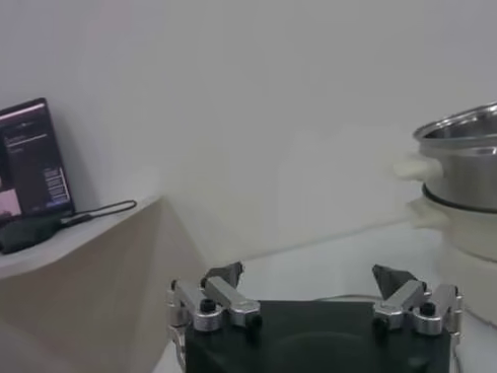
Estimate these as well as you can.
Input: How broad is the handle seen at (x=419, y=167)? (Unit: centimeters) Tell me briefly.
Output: The handle seen at (x=419, y=167) has a width of 5.8 cm.
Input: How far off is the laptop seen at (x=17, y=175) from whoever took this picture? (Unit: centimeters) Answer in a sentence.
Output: Seen from the camera, the laptop seen at (x=17, y=175) lies at a depth of 74.4 cm.
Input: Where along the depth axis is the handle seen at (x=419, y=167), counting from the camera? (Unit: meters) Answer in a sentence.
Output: The z-distance from the camera to the handle seen at (x=419, y=167) is 0.379 m.
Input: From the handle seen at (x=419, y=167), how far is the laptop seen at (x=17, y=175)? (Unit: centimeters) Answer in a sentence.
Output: Taking depth into account, the handle seen at (x=419, y=167) and the laptop seen at (x=17, y=175) are 85.0 cm apart.
